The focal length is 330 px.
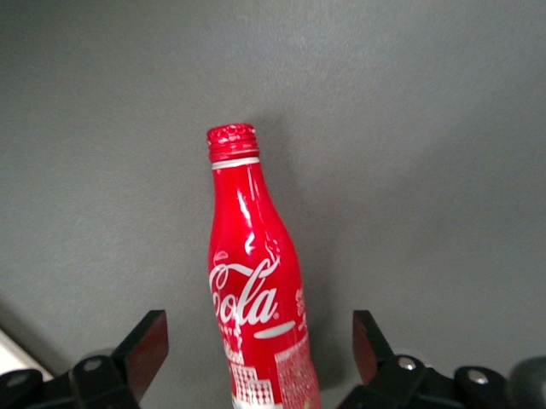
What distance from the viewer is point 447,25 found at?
19.9 cm

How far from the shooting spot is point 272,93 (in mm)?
205

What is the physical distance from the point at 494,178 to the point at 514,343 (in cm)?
10.9

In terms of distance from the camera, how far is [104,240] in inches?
8.47

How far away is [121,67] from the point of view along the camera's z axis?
20.7cm

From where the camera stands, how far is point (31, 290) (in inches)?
8.61

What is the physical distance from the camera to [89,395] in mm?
80

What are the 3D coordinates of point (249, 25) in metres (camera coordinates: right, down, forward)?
(-0.017, -0.112, 0.203)

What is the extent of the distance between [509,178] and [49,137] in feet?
0.97

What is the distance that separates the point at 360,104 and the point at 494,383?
0.529 feet

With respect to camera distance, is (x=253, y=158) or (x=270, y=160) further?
(x=270, y=160)

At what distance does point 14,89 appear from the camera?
0.21m

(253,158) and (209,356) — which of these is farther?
(209,356)

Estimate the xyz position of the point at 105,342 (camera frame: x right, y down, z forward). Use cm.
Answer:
(-11.5, 9.3, 21.9)

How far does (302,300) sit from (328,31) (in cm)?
16.1

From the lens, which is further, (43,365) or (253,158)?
(43,365)

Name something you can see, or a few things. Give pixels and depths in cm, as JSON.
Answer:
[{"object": "red bottle", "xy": [255, 281], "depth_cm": 15.4}]

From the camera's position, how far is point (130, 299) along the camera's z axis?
0.22m
